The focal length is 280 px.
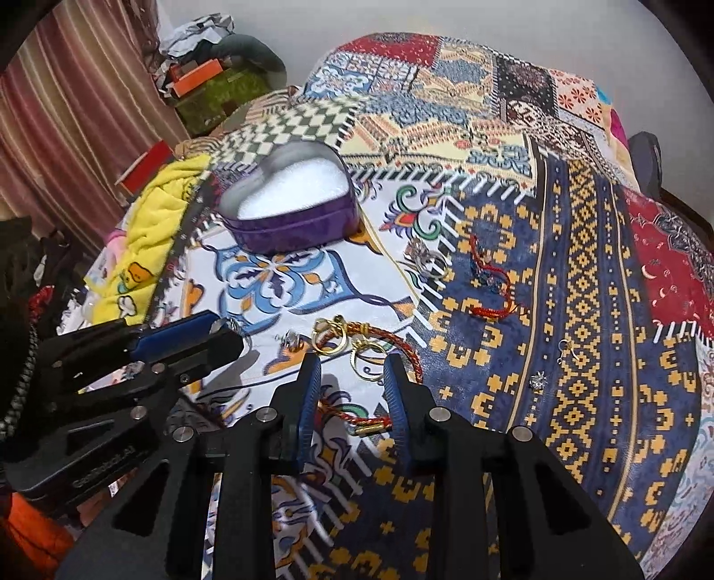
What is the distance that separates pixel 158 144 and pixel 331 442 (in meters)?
1.322

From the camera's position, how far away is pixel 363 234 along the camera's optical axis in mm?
188

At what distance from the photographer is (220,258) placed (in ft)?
0.627

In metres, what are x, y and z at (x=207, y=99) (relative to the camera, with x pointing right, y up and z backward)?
(-0.771, 1.079, -1.082)

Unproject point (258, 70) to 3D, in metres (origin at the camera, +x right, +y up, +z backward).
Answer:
(-0.541, 1.364, -1.186)

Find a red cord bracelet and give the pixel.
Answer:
(491, 313)

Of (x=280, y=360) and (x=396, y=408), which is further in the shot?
(x=280, y=360)

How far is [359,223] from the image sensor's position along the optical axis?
0.636ft

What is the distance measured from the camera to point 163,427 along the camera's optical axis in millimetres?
80

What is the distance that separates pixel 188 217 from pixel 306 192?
17.0 cm

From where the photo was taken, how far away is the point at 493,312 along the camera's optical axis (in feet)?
0.454

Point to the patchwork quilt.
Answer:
(580, 267)

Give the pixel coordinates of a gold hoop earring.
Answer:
(366, 359)

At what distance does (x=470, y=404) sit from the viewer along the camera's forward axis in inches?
4.64

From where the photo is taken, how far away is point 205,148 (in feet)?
2.410

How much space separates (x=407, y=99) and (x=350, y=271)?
0.709 feet

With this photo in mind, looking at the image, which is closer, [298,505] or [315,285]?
[298,505]

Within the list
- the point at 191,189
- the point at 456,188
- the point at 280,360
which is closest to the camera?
the point at 280,360

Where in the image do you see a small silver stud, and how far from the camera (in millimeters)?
(292,340), 151 millimeters

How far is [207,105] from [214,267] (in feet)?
5.146

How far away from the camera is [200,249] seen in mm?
205

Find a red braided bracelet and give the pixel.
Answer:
(392,346)
